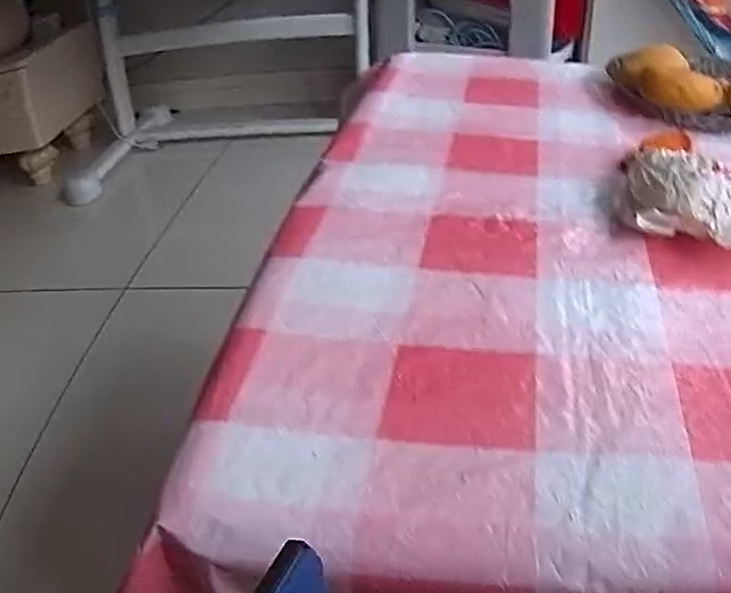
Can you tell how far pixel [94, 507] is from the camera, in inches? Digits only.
29.6
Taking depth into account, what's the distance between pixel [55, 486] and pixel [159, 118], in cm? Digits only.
106.0
